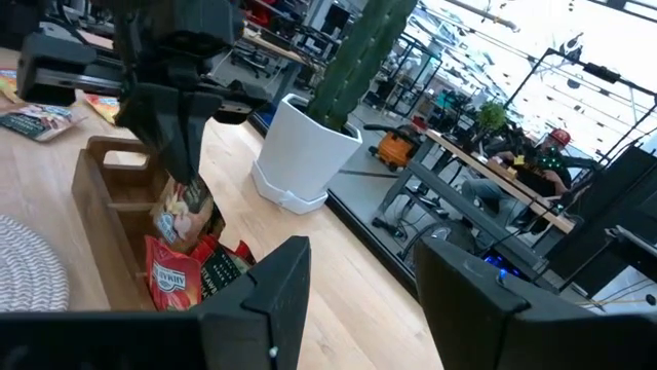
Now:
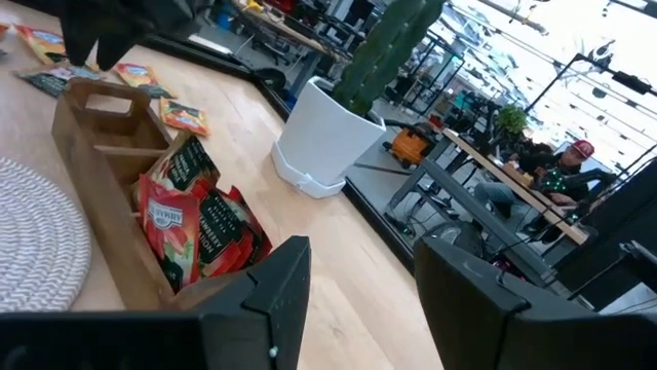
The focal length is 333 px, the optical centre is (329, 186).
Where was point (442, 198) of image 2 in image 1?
[431, 198]
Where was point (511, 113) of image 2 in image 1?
[490, 110]
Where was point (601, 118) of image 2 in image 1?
[577, 108]
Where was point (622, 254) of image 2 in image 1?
[608, 239]
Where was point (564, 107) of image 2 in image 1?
[541, 99]
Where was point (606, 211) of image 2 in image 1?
[589, 198]
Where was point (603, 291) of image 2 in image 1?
[594, 276]
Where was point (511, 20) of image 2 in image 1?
[483, 19]
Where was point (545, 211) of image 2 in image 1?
[531, 203]
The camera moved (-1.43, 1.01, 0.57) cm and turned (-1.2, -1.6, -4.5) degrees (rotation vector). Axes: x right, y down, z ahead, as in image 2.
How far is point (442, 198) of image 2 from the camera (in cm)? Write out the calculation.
Match in image 1: (431, 198)
Lens distortion: small
Corrected for the turn = (431, 198) rotated by (1.2, 1.6, 4.5) degrees = (440, 200)
Parallax in x = 440 − 442 = -2 px, too small to triangulate
Depth ≈ 274.7 cm
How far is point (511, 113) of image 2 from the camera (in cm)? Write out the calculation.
Match in image 1: (490, 110)
Lens distortion: small
Corrected for the turn = (490, 110) rotated by (1.2, 1.6, 4.5) degrees = (508, 115)
Parallax in x = 508 − 511 = -3 px, too small to triangulate
Depth ≈ 244.7 cm
